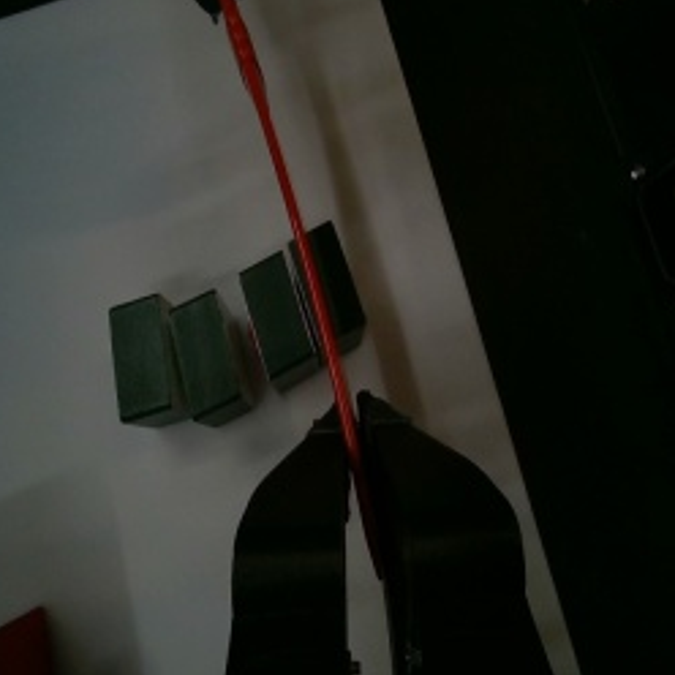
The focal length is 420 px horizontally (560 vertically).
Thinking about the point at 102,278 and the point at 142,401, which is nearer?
the point at 142,401

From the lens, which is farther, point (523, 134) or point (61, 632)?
point (523, 134)

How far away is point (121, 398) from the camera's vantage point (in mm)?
175

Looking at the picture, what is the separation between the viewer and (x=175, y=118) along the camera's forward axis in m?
0.24

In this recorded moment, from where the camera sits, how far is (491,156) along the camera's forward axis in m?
0.23

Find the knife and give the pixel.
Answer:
[284,180]

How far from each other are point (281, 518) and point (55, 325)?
0.653 ft

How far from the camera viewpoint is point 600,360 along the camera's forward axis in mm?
214

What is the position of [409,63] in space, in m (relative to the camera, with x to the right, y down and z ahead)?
(0.041, -0.117, 0.239)

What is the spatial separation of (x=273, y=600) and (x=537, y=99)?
247 millimetres

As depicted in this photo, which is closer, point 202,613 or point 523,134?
point 202,613

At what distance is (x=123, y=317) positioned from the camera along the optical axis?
7.12 inches

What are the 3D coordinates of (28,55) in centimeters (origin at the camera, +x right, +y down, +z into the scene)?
(-17.8, -12.2, 24.0)

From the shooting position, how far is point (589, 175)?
231 mm

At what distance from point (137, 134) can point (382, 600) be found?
0.742 ft

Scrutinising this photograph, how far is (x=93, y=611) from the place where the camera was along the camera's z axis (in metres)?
0.20

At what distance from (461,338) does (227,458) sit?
12.6 cm

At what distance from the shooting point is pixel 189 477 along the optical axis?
20.5 cm
